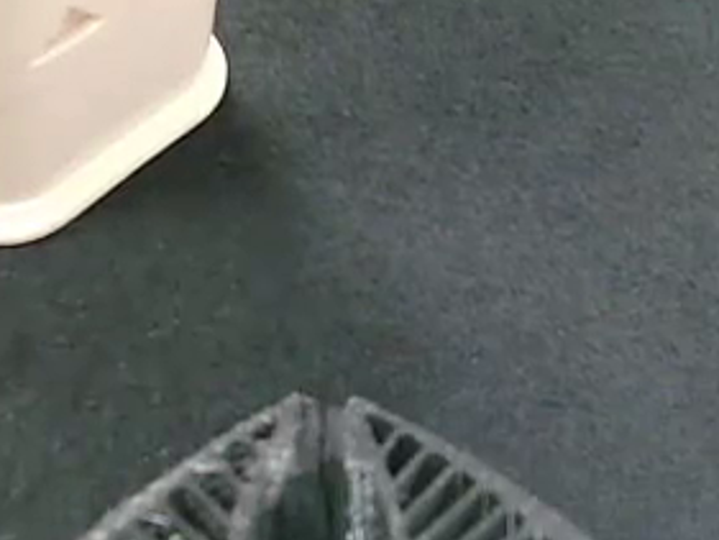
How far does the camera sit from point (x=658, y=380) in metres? 0.210m
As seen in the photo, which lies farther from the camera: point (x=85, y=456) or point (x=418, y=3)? point (x=418, y=3)
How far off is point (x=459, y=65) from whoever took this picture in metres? 0.237m
